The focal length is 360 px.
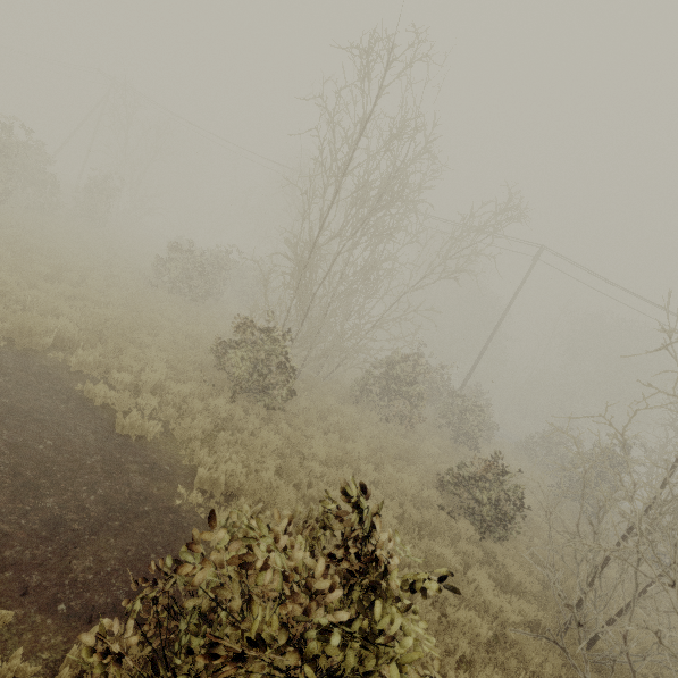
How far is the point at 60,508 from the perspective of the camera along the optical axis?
462 centimetres

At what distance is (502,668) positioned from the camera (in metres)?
5.46

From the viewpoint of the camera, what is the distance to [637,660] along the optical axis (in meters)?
6.14

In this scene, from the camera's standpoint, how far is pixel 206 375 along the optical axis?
953 centimetres

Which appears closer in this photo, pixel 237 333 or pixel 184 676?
pixel 184 676

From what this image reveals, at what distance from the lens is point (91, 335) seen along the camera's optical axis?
8603 millimetres

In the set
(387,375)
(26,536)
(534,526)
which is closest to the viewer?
(26,536)

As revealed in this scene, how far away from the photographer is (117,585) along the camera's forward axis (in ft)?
13.4

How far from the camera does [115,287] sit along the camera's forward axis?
13.8m

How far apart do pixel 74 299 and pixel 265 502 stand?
961 centimetres

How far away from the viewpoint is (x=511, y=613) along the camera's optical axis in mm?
6354

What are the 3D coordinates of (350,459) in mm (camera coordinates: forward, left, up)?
(9126, -277, -3041)

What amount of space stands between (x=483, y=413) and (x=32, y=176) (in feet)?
91.7

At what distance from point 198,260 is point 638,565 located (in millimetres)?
17753

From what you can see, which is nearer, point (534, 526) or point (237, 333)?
point (237, 333)

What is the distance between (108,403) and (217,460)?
2.54 metres

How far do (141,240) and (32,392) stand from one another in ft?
95.2

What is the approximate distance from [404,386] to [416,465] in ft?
12.6

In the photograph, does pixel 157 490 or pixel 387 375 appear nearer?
pixel 157 490

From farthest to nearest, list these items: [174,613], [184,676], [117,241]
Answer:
[117,241]
[174,613]
[184,676]

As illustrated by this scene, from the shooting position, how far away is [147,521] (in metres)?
5.08
